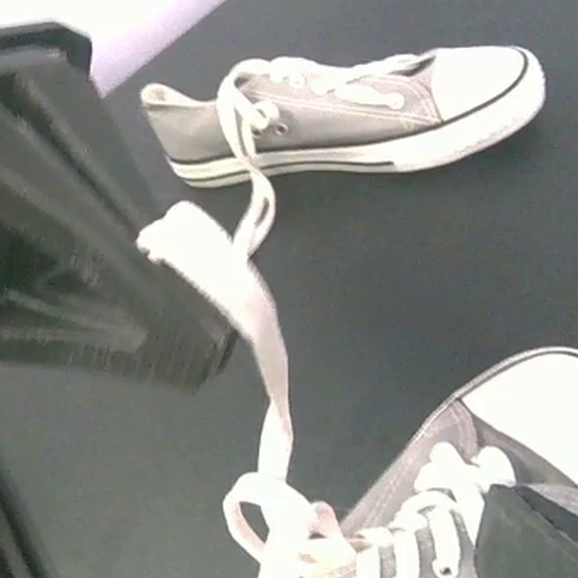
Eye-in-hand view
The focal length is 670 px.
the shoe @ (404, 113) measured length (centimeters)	25
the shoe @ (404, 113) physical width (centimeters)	6
